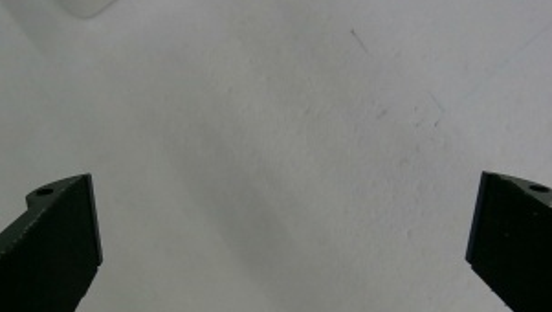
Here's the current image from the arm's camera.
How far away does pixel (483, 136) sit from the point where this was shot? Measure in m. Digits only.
0.220
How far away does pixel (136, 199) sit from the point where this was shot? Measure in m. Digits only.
0.193
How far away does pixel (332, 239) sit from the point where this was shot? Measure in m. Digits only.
0.207
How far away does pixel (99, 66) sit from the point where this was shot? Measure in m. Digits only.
0.191
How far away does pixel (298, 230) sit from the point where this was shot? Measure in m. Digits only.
0.205
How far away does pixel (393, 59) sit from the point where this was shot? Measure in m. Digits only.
0.213
